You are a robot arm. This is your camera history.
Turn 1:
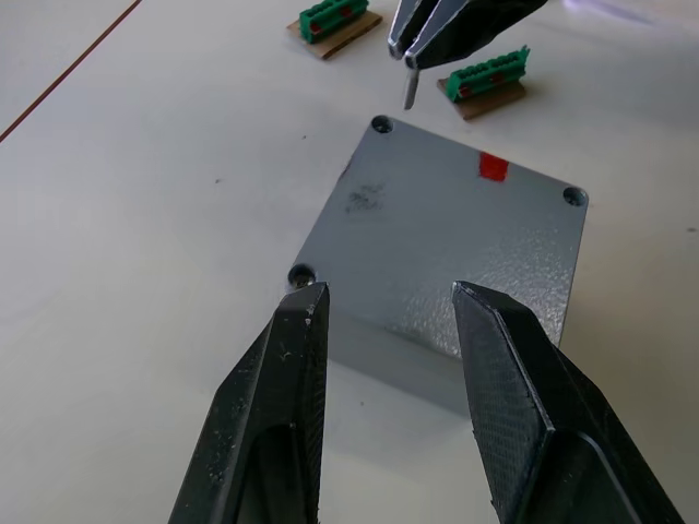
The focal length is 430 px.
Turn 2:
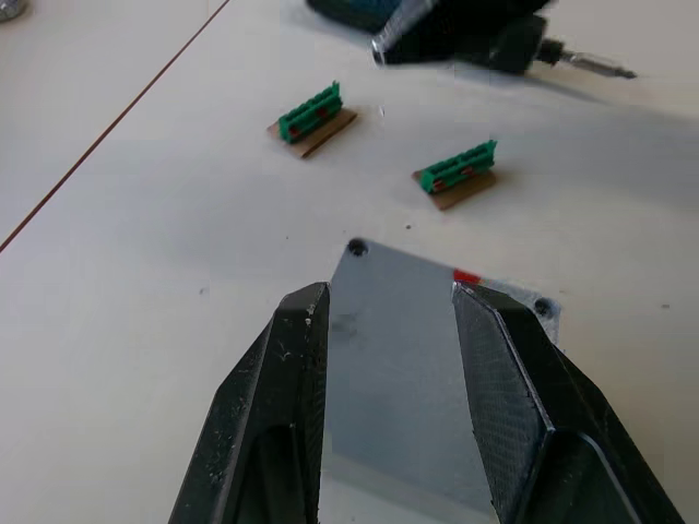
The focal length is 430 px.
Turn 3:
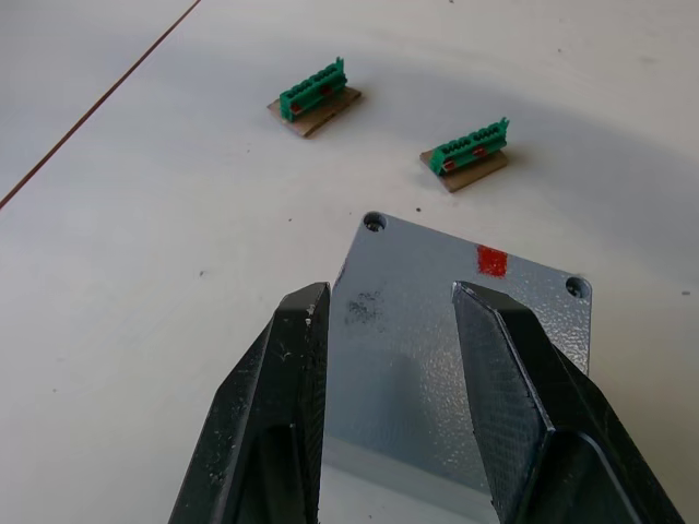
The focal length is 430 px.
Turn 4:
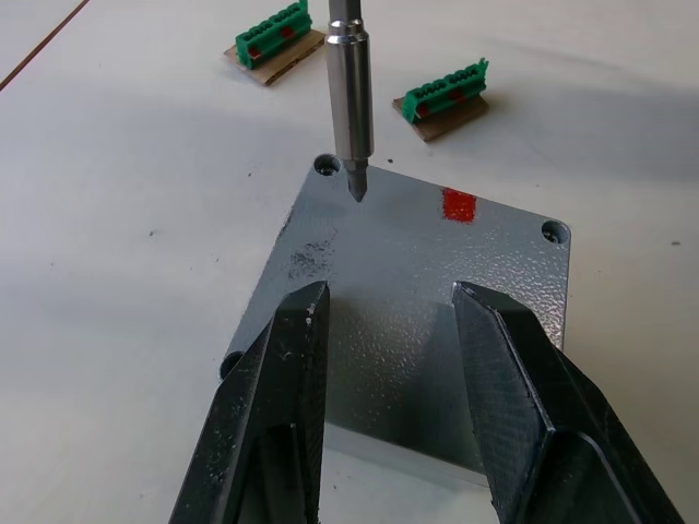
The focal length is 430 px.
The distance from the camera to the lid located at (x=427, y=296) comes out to 106 mm.
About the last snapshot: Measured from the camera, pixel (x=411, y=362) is 98 mm away.
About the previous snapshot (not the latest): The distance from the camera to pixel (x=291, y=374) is 65 mm.
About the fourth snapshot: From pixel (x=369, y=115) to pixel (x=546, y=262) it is 62 mm.
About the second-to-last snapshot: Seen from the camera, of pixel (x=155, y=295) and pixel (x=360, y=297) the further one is pixel (x=155, y=295).
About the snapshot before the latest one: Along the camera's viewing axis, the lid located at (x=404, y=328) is 124 mm out.
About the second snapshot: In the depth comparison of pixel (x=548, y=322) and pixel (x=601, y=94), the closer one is pixel (x=548, y=322).
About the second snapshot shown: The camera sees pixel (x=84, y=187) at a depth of 230 mm.
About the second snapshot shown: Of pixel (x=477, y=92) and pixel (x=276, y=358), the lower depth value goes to pixel (x=276, y=358).
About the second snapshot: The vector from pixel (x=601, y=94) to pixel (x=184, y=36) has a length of 299 mm.
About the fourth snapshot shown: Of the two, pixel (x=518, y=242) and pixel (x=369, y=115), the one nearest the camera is pixel (x=369, y=115).
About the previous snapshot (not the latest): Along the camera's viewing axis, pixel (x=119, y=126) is 230 mm out.
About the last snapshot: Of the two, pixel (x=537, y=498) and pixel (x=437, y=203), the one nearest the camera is pixel (x=537, y=498).
